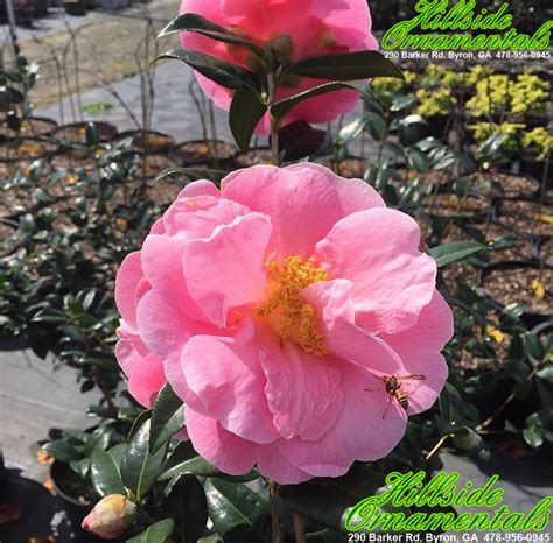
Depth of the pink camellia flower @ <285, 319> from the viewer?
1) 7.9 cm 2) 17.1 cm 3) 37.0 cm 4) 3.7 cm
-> 3
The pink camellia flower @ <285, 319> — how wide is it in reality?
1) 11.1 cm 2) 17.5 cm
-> 1
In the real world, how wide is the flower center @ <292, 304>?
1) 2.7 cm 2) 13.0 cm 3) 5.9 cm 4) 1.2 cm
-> 1
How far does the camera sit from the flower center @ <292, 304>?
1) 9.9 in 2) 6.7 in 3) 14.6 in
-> 3
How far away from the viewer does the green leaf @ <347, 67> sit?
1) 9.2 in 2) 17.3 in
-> 2
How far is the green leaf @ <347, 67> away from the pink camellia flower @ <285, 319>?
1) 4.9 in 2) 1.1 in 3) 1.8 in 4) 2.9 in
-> 1
